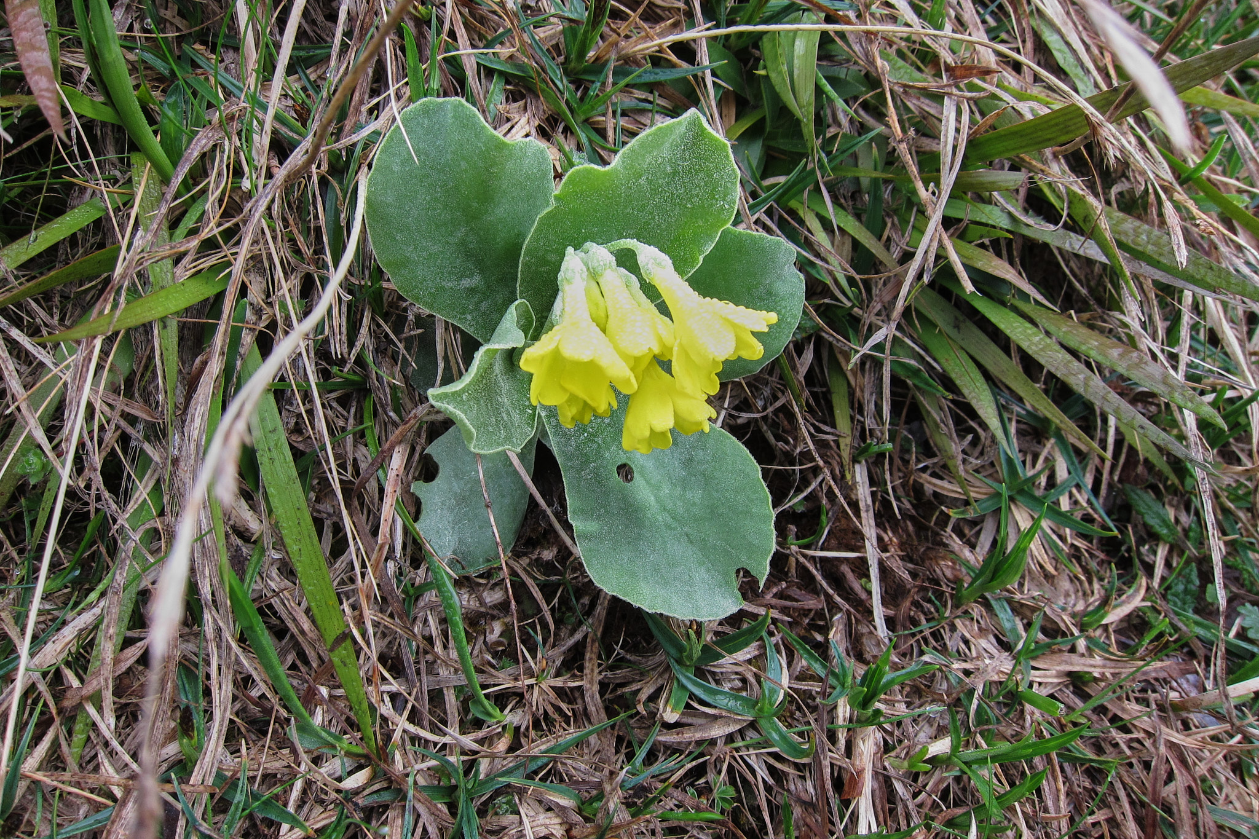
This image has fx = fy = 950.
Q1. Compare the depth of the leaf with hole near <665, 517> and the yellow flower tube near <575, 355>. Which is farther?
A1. The leaf with hole.

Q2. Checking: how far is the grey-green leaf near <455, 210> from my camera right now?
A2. 13.4 centimeters.

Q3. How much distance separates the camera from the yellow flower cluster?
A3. 11.9 centimeters.

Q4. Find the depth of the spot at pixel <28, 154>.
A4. 14.1 centimeters.

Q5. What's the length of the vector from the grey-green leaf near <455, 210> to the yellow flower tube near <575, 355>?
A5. 3.5 centimeters.

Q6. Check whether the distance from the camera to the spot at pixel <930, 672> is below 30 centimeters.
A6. Yes.

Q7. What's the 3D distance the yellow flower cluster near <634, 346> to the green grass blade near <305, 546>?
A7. 5.6 centimeters.

